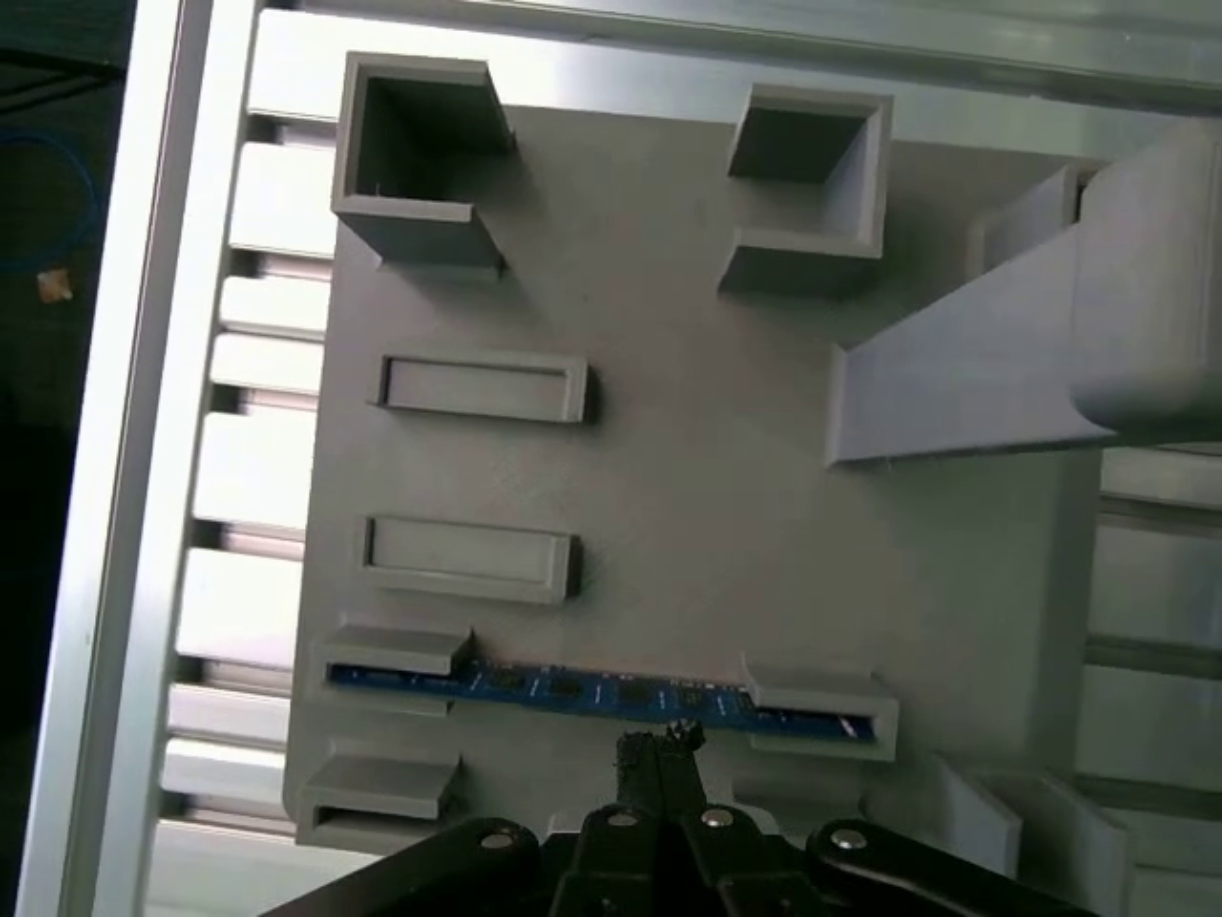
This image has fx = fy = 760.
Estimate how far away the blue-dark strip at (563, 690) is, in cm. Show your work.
Physical size ≈ 13.4 cm
Edge pixels: (333, 666), (869, 722)
Size in pixels = √((869 - 333)² + (722 - 666)²) = 539 px
Distance from the camera = focal length · physical size / size in pixels = 760 · 13.4 / 539 = 18.9 cm
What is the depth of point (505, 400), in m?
0.200
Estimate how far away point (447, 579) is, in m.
0.197
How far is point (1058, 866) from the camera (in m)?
0.184
